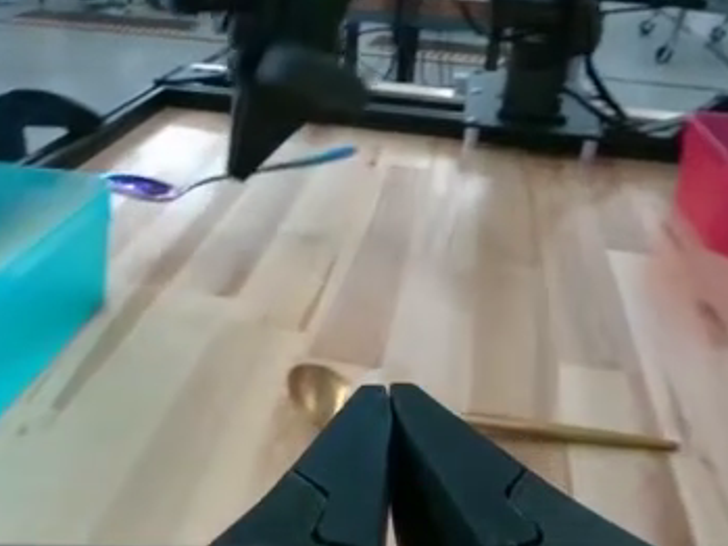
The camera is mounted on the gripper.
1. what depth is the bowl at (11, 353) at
Approx. 28.8 cm
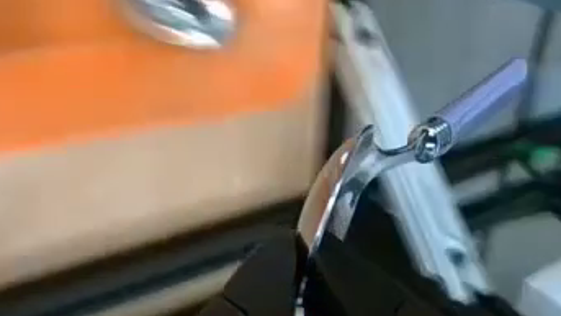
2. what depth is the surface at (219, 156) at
Approx. 26.2 cm
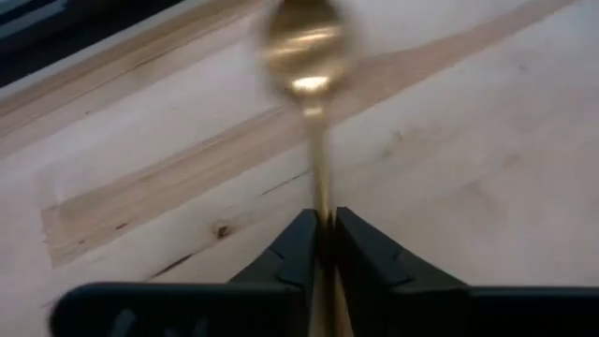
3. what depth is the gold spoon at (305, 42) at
Approx. 11.1 cm
